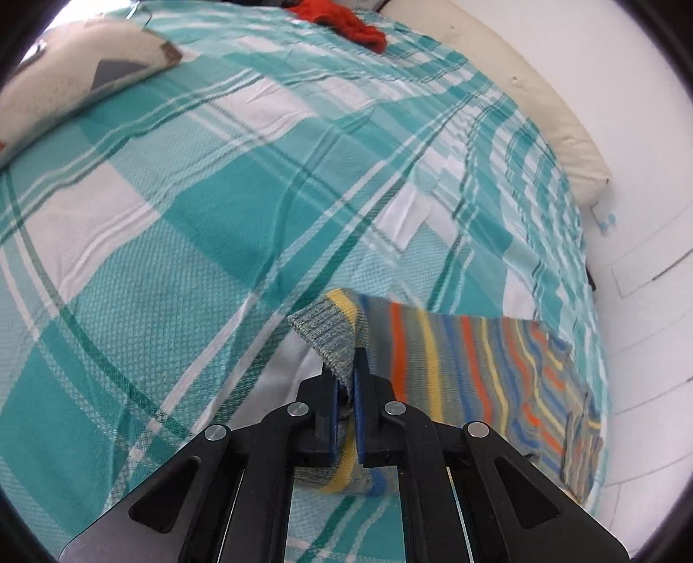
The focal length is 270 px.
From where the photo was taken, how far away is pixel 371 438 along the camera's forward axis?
0.068 m

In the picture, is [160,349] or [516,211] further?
[516,211]

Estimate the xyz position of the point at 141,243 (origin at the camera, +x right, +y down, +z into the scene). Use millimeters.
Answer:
(-108, -23, 112)

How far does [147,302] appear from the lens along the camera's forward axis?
10.3 cm

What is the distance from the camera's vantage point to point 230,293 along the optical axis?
127 millimetres

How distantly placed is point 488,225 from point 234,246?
30.1cm

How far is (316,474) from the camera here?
10.2cm

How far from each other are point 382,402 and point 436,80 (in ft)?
4.135

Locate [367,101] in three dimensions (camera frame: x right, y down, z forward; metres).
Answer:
(0.035, -0.266, 0.319)

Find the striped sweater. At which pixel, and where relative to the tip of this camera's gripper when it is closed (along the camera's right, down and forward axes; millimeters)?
(497, 372), offset (135, 40, 68)

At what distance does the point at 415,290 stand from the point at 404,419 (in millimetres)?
130

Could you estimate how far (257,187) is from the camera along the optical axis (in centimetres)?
15.8

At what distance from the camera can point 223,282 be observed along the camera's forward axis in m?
0.127

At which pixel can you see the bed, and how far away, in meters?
[195,225], 0.131 meters

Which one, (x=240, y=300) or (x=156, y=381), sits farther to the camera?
(x=240, y=300)

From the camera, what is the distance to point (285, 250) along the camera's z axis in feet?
0.491

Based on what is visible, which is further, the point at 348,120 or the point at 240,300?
the point at 348,120

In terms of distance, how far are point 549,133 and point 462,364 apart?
1564 millimetres

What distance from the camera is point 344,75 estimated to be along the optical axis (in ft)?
1.139
